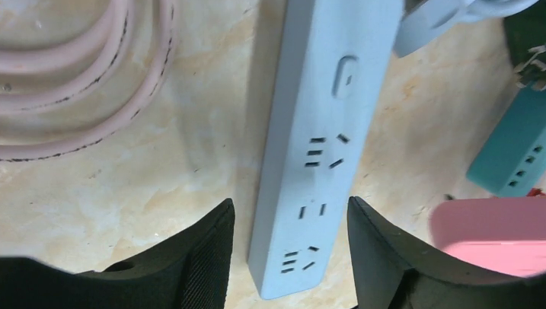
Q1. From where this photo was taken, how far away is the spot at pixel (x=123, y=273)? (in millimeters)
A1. 67

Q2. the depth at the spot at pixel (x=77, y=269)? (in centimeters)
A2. 16.6

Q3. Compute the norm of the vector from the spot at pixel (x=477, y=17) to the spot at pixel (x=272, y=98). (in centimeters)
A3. 11.1

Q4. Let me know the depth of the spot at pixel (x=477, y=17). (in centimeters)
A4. 16.0

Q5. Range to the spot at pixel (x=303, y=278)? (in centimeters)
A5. 19.7

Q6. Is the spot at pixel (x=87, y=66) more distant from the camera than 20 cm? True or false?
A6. False.

